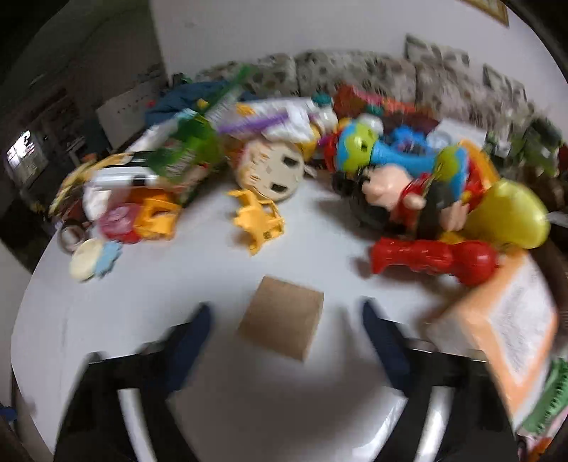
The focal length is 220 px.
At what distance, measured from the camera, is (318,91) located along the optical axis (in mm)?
1153

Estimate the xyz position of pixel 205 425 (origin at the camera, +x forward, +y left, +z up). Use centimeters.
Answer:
(10.0, 5.2, -11.5)

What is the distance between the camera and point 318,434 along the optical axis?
0.092m

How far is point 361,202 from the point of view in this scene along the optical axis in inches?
6.10

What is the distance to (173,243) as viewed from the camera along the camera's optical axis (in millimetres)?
197

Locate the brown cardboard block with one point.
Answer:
(282, 316)

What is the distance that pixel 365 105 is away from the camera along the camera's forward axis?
0.676 feet

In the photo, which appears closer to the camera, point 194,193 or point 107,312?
point 107,312

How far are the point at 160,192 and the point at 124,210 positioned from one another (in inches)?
1.98

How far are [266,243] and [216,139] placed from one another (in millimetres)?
95

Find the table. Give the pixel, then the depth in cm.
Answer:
(220, 270), 17.1 cm

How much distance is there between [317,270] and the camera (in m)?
0.160

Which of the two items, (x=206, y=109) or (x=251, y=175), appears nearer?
(x=206, y=109)

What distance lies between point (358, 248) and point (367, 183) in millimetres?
52

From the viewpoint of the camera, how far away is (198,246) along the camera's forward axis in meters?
0.191

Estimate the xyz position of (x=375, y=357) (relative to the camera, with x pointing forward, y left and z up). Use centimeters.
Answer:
(11.7, -5.6, -6.9)

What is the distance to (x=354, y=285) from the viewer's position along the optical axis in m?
0.149

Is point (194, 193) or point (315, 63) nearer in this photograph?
point (194, 193)

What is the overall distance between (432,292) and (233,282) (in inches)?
5.98
